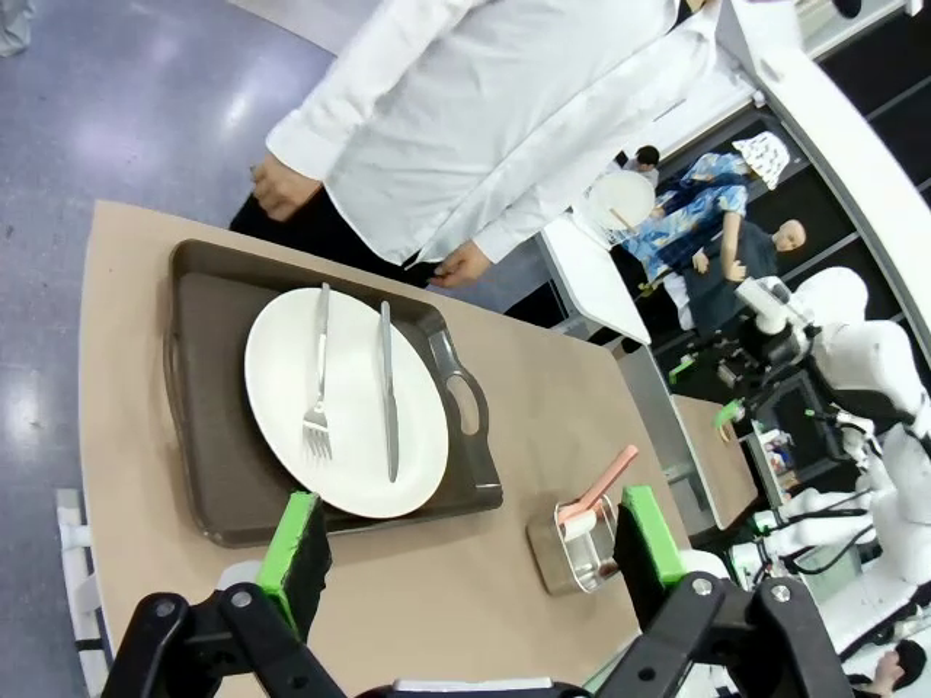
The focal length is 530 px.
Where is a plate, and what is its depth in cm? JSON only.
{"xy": [351, 483], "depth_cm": 48.0}
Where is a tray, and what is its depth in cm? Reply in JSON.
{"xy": [240, 486], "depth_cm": 40.4}
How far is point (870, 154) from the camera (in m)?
3.136
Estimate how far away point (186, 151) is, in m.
1.461
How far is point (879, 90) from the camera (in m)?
3.022
